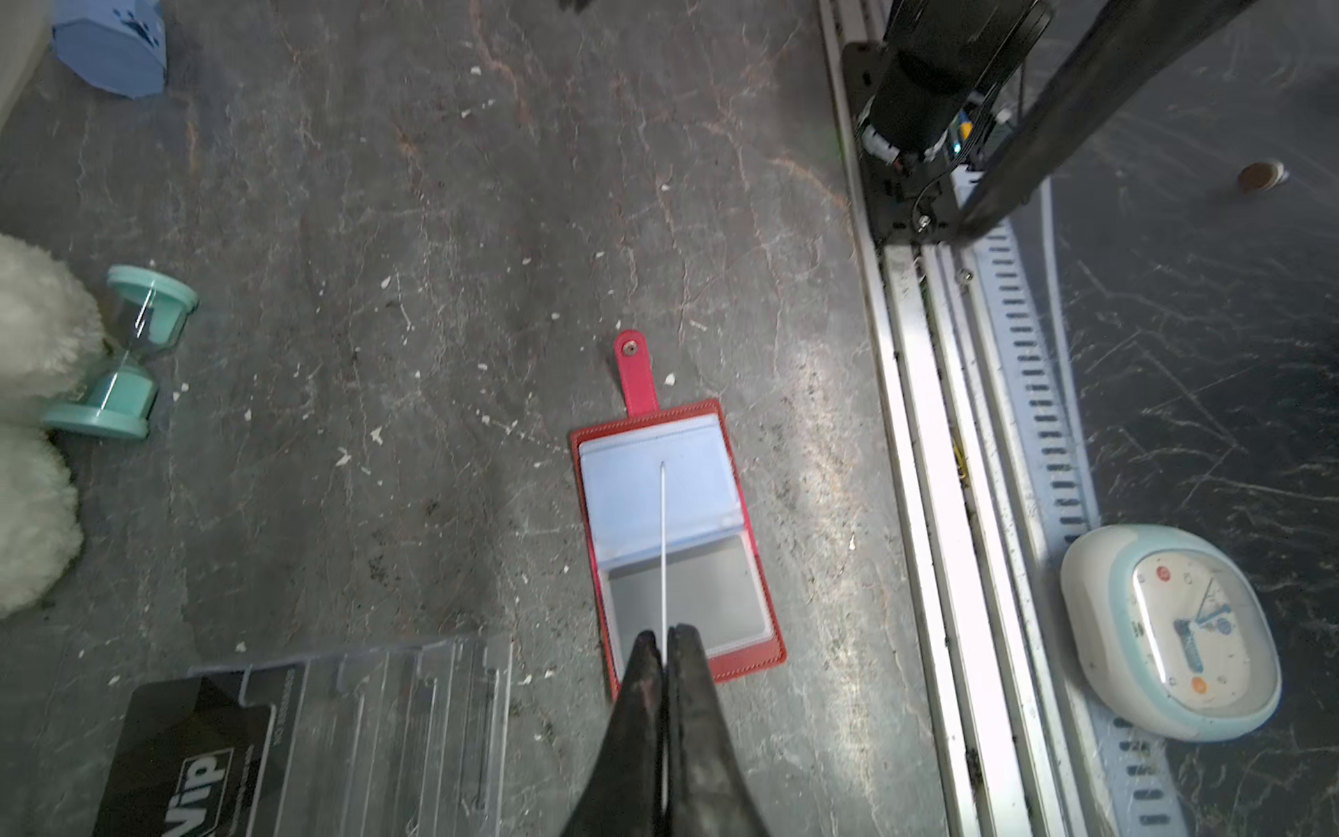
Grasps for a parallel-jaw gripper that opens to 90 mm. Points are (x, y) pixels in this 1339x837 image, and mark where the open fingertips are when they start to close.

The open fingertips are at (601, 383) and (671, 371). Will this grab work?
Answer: Yes

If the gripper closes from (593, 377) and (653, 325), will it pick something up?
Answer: Yes

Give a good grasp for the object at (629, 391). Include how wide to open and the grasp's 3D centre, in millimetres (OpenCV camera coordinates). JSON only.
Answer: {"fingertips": [[605, 378], [665, 363]], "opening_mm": 43, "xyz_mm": [-23, -17, 329]}

